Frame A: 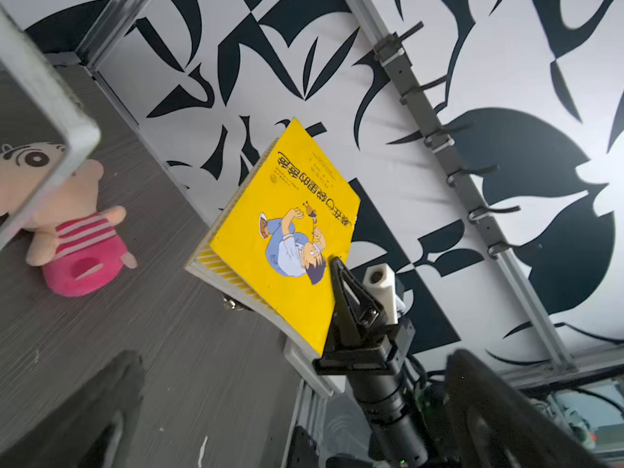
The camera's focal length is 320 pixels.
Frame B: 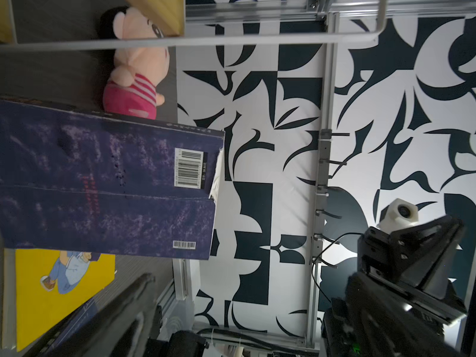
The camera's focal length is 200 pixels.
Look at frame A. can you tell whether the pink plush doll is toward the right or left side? Left
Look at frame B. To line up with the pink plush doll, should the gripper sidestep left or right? Left
